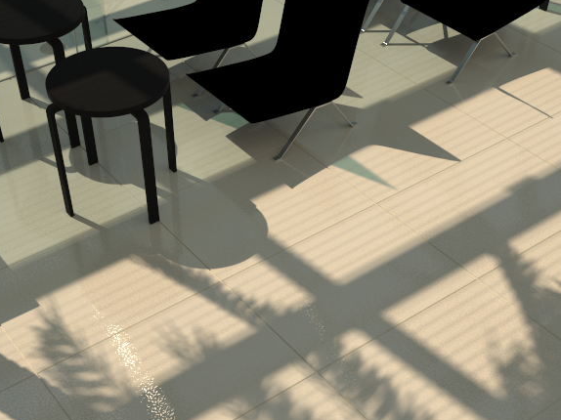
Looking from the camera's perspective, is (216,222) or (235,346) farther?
(216,222)

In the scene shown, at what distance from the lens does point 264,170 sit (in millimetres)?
5478

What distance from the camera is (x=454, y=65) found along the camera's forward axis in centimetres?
651

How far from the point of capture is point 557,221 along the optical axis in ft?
16.9

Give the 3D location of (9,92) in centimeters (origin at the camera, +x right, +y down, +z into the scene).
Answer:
(-193, -83, 616)

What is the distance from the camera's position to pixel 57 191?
5.27m

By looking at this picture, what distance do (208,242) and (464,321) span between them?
1498mm

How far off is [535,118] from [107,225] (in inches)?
116

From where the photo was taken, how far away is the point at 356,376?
4162 millimetres

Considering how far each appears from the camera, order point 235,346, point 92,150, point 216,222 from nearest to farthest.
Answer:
point 235,346 < point 216,222 < point 92,150

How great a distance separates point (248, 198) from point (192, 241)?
51 cm

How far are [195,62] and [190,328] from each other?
2718 millimetres

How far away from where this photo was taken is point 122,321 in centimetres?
441

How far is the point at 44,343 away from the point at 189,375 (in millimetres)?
790

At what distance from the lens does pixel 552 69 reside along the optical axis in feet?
21.2

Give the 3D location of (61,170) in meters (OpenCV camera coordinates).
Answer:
(-1.25, -0.22, 4.88)

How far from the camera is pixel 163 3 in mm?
6863

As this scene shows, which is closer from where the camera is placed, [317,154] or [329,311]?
[329,311]

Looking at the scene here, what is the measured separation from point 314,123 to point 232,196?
37.5 inches

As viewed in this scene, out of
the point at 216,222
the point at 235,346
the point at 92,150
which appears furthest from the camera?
the point at 92,150

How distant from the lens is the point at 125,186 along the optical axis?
5330 mm

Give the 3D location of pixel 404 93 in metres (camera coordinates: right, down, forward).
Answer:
(0.85, -0.79, 6.21)

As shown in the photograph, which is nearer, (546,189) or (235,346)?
(235,346)
